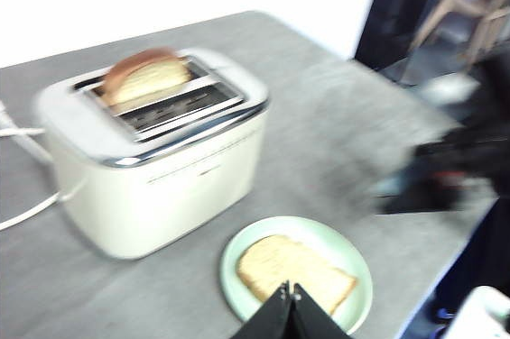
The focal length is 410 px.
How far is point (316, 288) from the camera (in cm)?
52.8
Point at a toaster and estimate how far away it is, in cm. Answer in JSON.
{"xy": [145, 172], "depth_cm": 41.4}
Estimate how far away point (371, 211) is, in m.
0.69
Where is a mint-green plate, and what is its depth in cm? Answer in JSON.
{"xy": [318, 236], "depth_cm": 62.0}
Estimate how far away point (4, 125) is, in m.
0.62
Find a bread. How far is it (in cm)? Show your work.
Position in the image: (278, 259)
Edge pixels: (247, 250), (336, 307)
Size in the image = √((336 − 247)² + (307 − 250)²) = 106 px
Physical size ≈ 13.8 cm
Distance = focal length × physical size / size in the image = 410 × 13.8 / 106 = 53.4 cm
